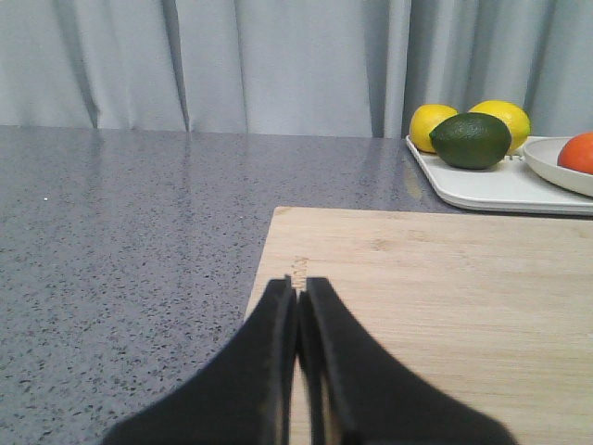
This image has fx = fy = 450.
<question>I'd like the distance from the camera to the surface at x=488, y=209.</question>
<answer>Approximately 41.5 cm.</answer>
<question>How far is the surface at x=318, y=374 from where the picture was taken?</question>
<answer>Approximately 9.1 cm.</answer>
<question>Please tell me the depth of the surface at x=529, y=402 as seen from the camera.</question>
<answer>Approximately 18.8 cm.</answer>
